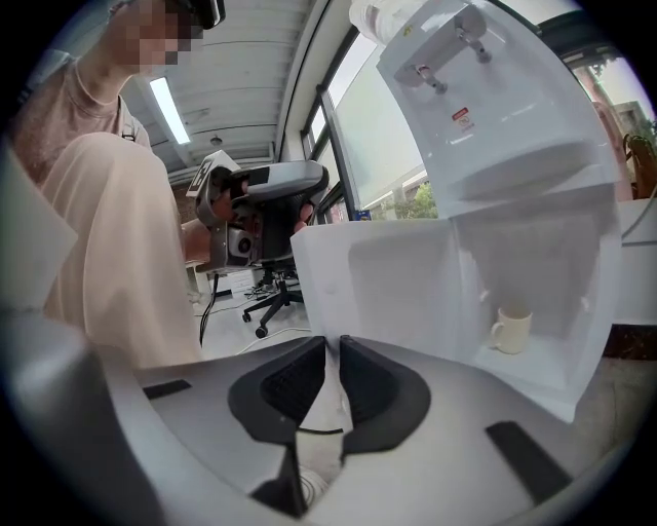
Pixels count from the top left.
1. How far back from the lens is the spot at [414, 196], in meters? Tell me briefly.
Looks like 0.937 metres.
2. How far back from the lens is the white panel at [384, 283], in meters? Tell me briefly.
Looks like 0.128 metres.
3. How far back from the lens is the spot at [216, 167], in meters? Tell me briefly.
Looks like 0.131 metres.
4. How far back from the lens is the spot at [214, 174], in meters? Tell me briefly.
Looks like 0.135 metres.
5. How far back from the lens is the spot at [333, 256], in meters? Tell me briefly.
Looks like 0.112 metres.
